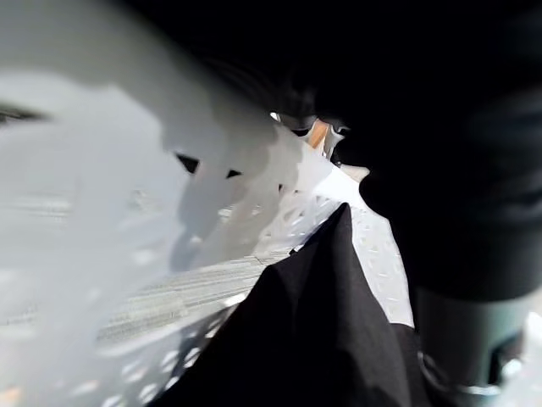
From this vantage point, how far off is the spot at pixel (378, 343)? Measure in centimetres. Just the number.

8.5

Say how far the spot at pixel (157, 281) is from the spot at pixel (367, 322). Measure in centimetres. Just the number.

6.7

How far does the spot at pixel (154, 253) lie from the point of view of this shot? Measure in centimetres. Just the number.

6.5

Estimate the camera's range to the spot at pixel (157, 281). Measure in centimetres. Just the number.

7.2

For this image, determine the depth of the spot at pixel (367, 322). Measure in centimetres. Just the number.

8.8

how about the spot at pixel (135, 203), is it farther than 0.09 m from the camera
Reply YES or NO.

NO

